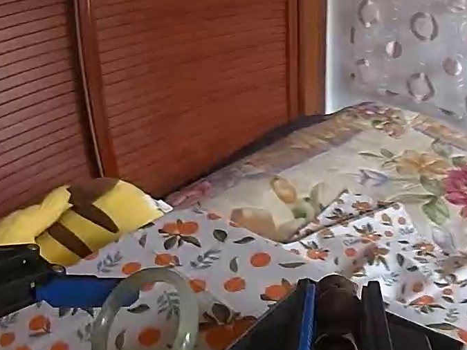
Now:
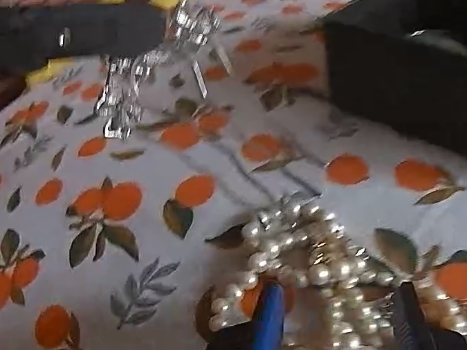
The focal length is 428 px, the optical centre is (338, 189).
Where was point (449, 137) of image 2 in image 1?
out of view
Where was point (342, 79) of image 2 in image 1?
out of view
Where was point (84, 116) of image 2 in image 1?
out of view
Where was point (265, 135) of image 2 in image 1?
out of view
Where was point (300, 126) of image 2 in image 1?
out of view
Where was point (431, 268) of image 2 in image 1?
out of view
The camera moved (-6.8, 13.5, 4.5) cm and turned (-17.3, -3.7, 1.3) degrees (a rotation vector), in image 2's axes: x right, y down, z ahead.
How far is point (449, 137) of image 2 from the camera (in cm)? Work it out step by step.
In image 1: out of view, so can't triangulate
Depth ≈ 20.6 cm
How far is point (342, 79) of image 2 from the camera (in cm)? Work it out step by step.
In image 1: out of view, so can't triangulate
Depth ≈ 22.4 cm
